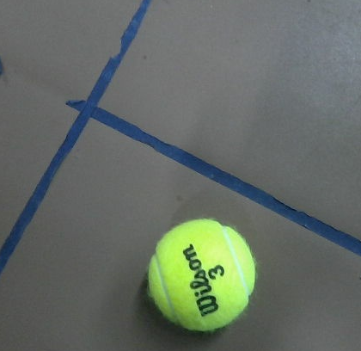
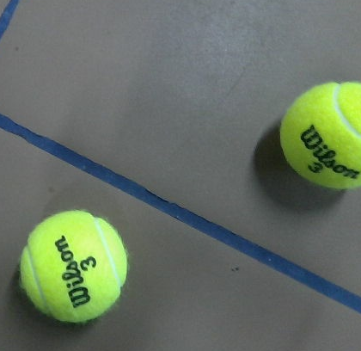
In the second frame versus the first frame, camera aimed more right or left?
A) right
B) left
A) right

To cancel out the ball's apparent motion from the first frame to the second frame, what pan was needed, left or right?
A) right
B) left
B) left

